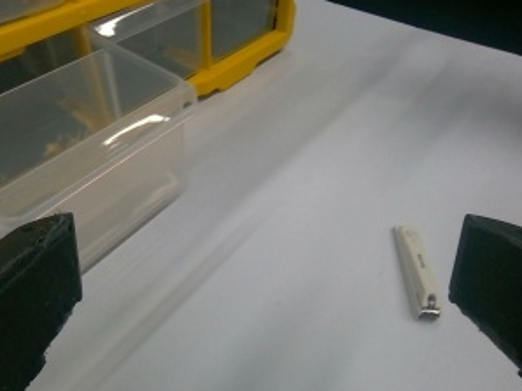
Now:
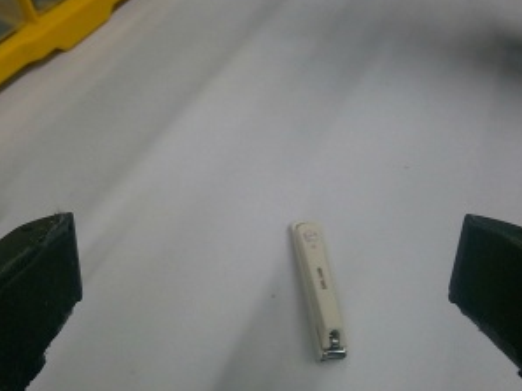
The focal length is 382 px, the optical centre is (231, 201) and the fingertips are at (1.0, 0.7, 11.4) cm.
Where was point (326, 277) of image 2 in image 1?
[424, 261]
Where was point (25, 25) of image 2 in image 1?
[201, 70]
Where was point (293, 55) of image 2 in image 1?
[394, 109]
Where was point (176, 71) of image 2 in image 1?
[303, 113]
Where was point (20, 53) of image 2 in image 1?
[195, 88]
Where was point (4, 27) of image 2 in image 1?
[187, 70]
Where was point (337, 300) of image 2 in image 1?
[433, 276]
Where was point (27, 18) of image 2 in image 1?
[204, 66]
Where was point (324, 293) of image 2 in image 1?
[424, 271]
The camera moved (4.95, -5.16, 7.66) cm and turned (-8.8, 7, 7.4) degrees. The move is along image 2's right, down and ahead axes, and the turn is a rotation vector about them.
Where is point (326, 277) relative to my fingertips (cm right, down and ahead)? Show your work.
Match in image 1: (424, 261)
Lens distortion: small
Without the rotation = (424, 261) rotated by (8.8, -7, -7.4) degrees = (369, 180)
Disparity in y = 180 − 277 = -97 px
Pixels from centre = 180 − 201 = -21 px
Depth = (focal length × move down − pixels from centre × move ahead) ÷ disparity = (382 × (-5.16) − (-21) × 7.66) ÷ (-97) = (-1971.12 − (-160.86)) ÷ (-97) = -1810.26 ÷ (-97) = 18.7 cm
Right of the camera = (x − centre x) × depth ÷ focal length = (326 − 231) × 18.7 ÷ 382 = 4.7 cm
Down from the camera = (y − centre y) × depth ÷ focal length = (277 − 201) × 18.7 ÷ 382 = 3.7 cm
Offset = (right, down, depth) − fingertips = (4.7, 3.7, 18.7) − (1.0, 0.7, 11.4) = (3.7, 3.0, 7.3) cm
Between the fingers? no
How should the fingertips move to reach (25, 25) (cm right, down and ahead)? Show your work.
Match in image 1: (201, 70)
Lens distortion: small
Without the rotation = (201, 70) rotated by (8.8, -7, -7.4) degrees = (127, 5)
Disparity in x = 127 − 25 = 102 px
Pixels from centre = 127 − 231 = -104 px
Depth = (focal length × move right − pixels from centre × move ahead) ÷ disparity = (382 × 4.95 − (-104) × 7.66) ÷ 102 = (1890.9 − (-796.64)) ÷ 102 = 2687.54 ÷ 102 = 26.3 cm
Right of the camera ≈ -14.3 cm
Down from the camera ≈ -12.3 cm
Offset = (right, down, depth) − fingertips = (-14.3, -12.3, 26.3) − (1.0, 0.7, 11.4) = (-15.3, -13.0, 14.9) cm
Between the fingers? no
